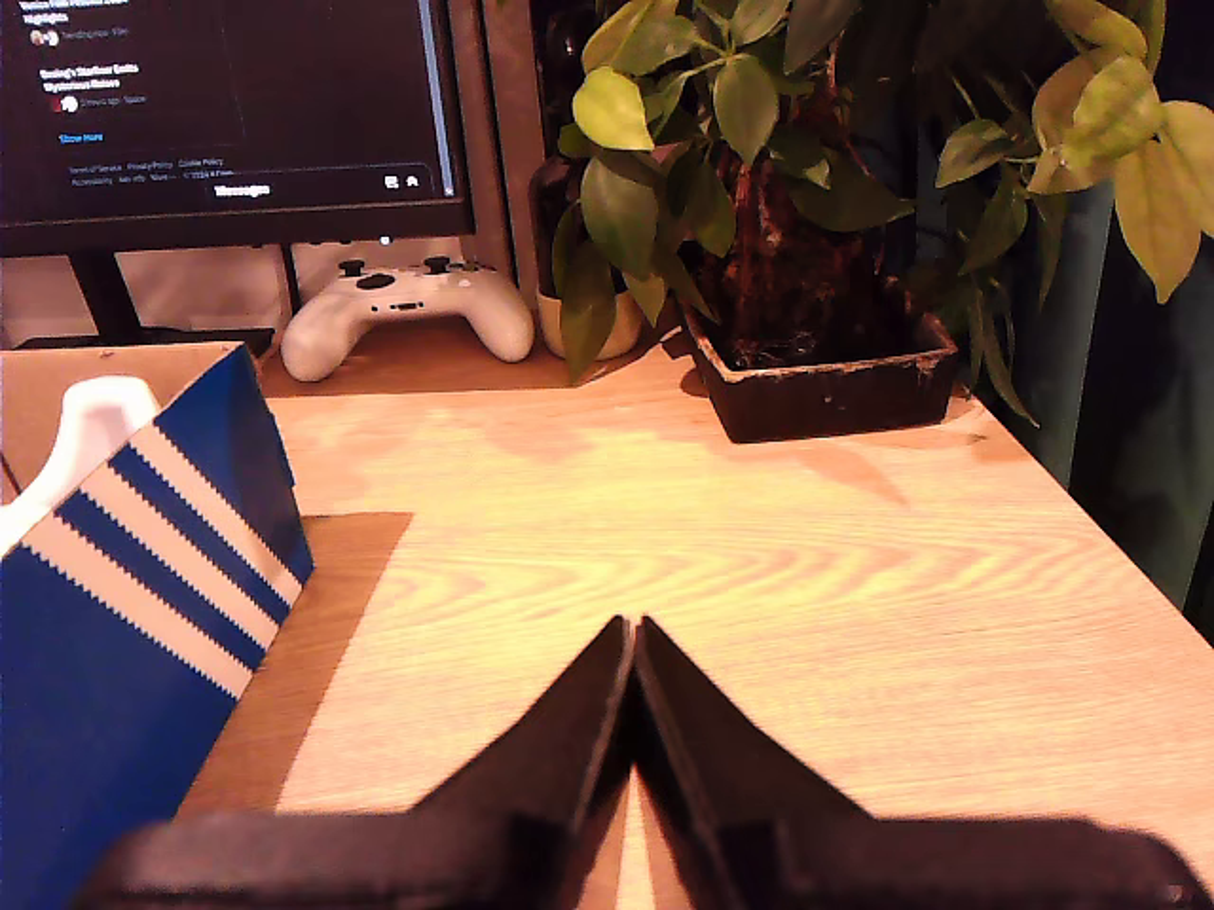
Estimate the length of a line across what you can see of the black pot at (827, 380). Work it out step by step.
Real size ≈ 12.9 cm
Edge pixels: (700, 374), (952, 382)
Size in pixels = √((952 − 700)² + (382 − 374)²) = 252 px
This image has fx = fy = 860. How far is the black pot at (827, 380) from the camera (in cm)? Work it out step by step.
Distance from the camera = focal length × real size ÷ size in pixels = 860 × 12.9 ÷ 252 = 44.0 cm
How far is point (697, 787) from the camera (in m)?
0.083
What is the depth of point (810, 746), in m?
0.281
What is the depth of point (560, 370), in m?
0.544
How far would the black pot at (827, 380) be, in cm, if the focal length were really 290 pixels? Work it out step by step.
Distance from the camera = focal length × real size ÷ size in pixels = 290 × 12.9 ÷ 252 = 14.8 cm
